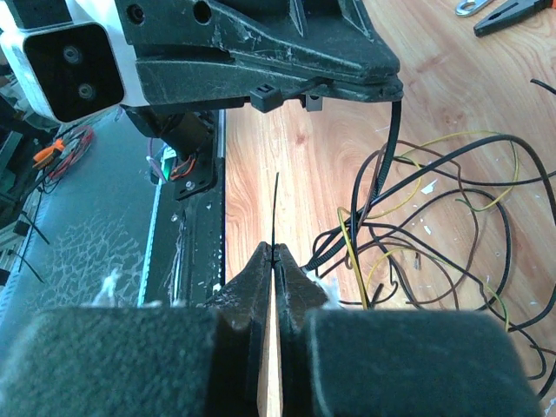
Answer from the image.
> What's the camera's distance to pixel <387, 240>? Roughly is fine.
Depth: 12 inches.
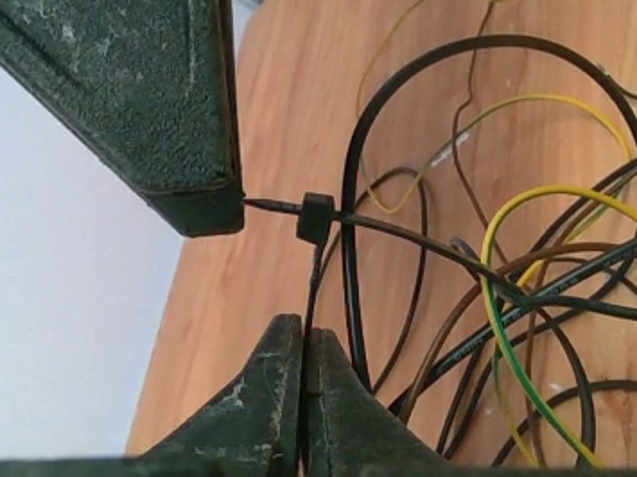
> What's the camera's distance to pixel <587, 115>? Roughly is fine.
Depth: 10 inches.
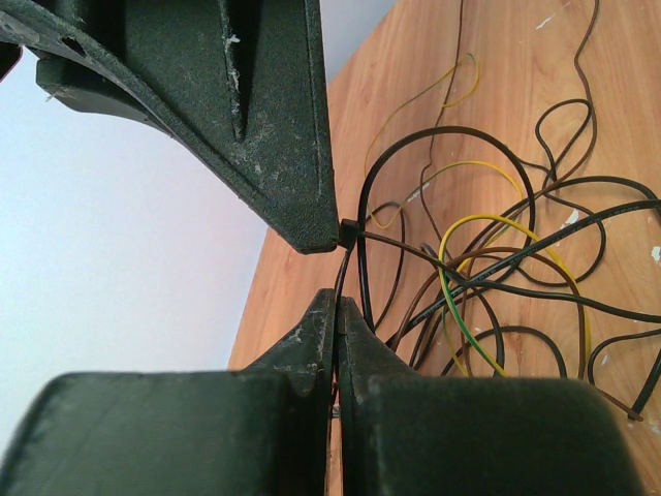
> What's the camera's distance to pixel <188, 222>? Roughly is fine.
Depth: 26 inches.
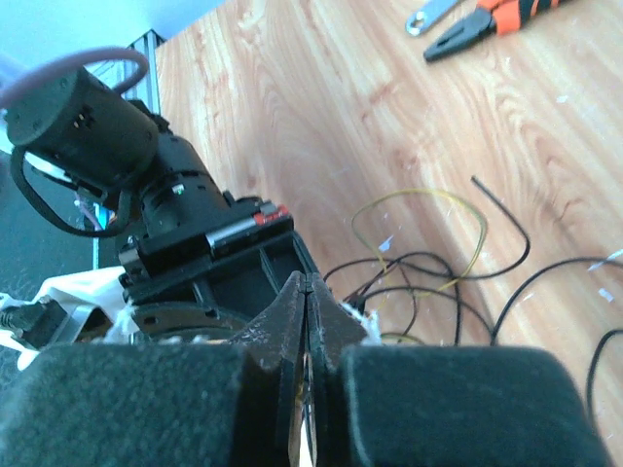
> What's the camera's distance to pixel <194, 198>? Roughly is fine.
Depth: 9 inches.
